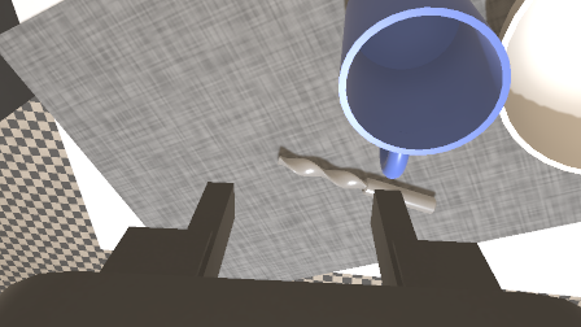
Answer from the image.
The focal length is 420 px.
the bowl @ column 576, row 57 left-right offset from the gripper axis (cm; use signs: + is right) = 15.0
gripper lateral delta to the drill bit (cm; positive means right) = 3.4
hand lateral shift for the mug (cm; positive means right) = 6.5
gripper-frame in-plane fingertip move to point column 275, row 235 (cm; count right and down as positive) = (-2.7, 16.6)
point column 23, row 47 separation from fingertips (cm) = 26.7
